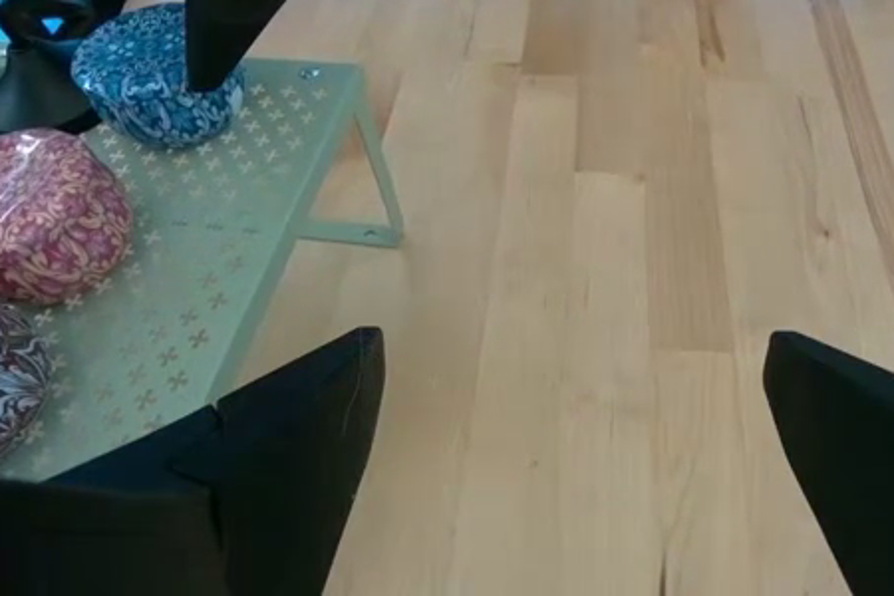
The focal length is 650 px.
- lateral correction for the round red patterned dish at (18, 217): Left
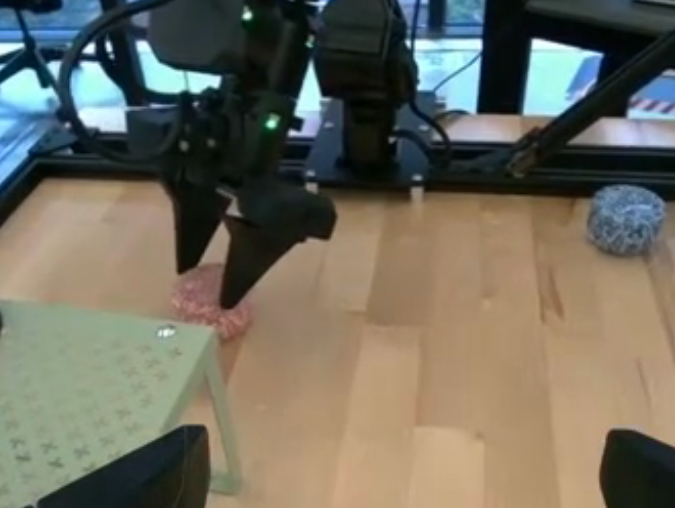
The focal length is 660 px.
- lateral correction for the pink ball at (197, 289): Left
